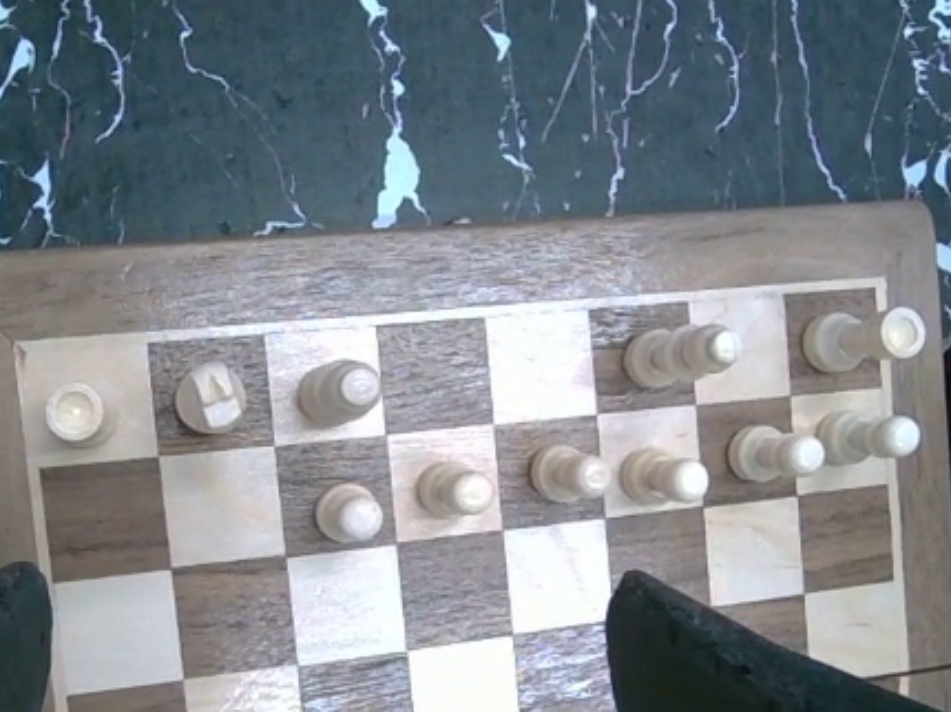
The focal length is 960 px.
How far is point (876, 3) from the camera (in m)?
0.30
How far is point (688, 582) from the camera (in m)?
0.28
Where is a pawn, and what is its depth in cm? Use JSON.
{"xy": [770, 454], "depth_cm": 26.3}
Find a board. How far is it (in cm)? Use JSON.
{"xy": [277, 655], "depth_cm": 25.8}
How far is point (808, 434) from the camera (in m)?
0.28
